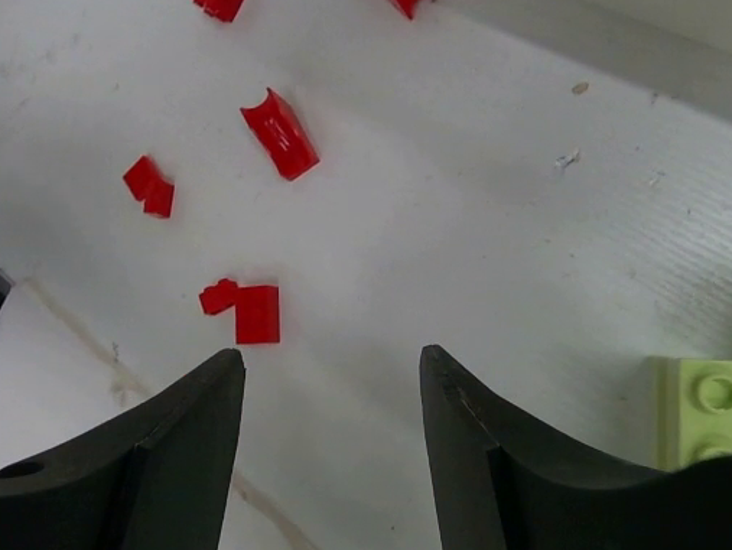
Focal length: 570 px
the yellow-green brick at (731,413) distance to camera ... 13 centimeters
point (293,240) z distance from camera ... 24 centimeters
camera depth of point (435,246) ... 22 centimeters
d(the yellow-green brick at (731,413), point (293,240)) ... 16 centimeters
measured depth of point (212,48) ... 27 centimeters
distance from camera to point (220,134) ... 26 centimeters
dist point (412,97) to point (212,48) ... 10 centimeters
